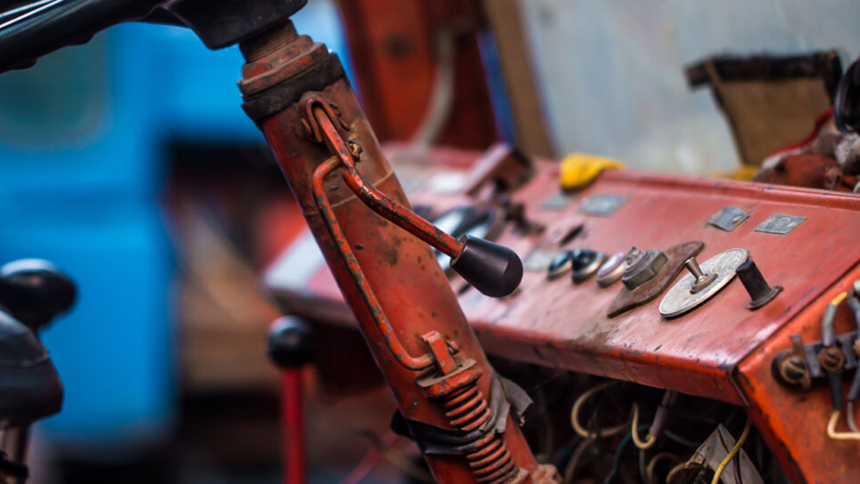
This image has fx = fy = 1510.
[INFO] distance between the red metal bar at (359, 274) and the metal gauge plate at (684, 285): 8.6 inches
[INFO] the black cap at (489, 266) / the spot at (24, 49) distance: 12.3 inches
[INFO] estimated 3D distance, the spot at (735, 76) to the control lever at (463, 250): 20.8 inches
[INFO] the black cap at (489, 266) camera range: 36.5 inches
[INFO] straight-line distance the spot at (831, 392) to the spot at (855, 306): 2.0 inches
